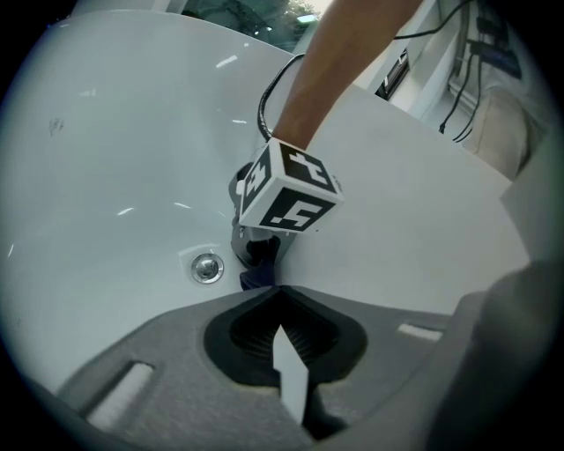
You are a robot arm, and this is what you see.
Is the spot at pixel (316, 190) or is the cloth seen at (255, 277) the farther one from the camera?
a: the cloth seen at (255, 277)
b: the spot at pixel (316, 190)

a

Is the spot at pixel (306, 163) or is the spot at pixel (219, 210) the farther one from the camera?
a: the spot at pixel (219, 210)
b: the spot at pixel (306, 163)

a

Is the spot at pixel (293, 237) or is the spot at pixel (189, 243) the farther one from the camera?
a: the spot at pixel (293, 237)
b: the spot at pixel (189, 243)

b

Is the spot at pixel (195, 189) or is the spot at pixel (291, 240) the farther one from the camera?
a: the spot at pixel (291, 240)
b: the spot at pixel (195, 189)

b

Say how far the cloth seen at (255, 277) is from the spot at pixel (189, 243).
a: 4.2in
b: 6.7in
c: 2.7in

b

